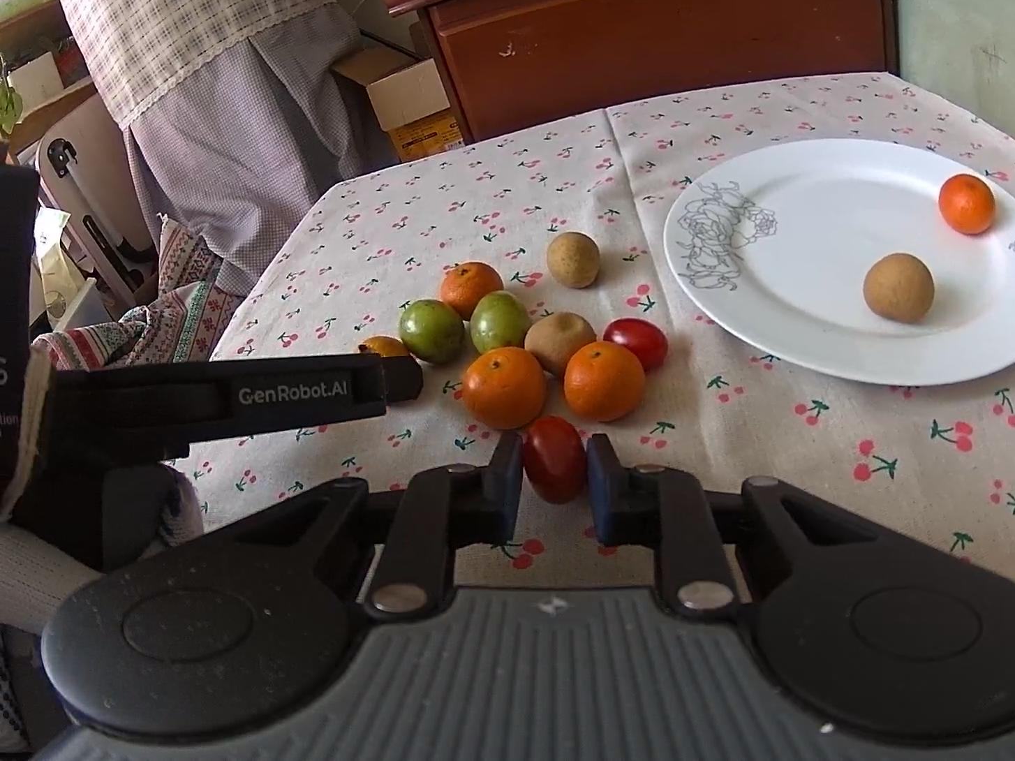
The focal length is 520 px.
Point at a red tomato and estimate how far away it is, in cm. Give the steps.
Location: (552, 444)
Opposite edges: (554, 417), (554, 503)
Span in the image = 503 - 417 = 86 px
Physical span: about 2.4 cm
Distance = focal length * physical span / span in the image = 520 * 2.4 / 86 = 14.5 cm
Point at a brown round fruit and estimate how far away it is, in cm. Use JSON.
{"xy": [898, 290], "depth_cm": 16.4}
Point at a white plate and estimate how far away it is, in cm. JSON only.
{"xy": [773, 242], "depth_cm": 23.7}
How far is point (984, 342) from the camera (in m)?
0.15
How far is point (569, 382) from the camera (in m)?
0.19
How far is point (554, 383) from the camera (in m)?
0.21
